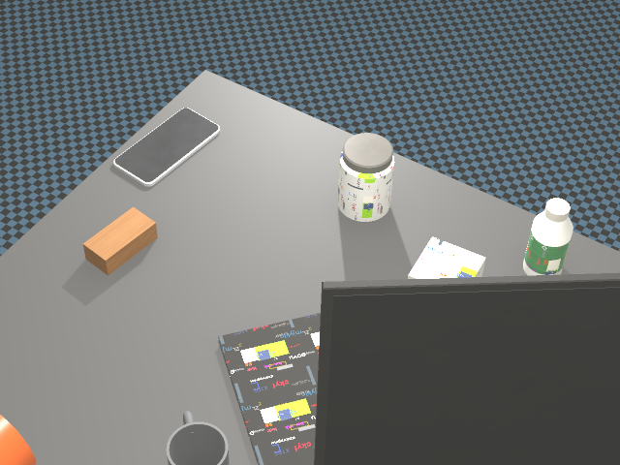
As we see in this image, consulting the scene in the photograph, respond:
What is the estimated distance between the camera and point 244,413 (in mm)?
1360

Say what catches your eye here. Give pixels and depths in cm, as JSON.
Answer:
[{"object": "jar", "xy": [365, 177], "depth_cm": 151.6}, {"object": "block", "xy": [120, 240], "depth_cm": 151.2}]

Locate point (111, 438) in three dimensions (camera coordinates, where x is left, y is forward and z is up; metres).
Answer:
(0.232, 1.344, -0.241)

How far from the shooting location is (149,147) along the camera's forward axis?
1.665m

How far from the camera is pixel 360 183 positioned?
1524 mm

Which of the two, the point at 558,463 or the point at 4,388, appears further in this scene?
the point at 4,388

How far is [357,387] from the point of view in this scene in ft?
3.269

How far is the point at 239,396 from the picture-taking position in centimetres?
137.5

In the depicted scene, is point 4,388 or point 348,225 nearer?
point 4,388

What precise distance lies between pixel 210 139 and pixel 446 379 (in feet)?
2.581

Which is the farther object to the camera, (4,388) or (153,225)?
(153,225)

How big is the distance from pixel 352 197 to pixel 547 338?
0.623 m

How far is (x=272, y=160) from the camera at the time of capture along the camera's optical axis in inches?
65.53

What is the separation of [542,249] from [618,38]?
5.788 ft

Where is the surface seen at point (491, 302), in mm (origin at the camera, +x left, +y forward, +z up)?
(-146, 918, -56)

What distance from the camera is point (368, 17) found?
3.107 meters

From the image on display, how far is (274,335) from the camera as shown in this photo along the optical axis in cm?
143.8

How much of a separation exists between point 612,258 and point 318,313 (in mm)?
414
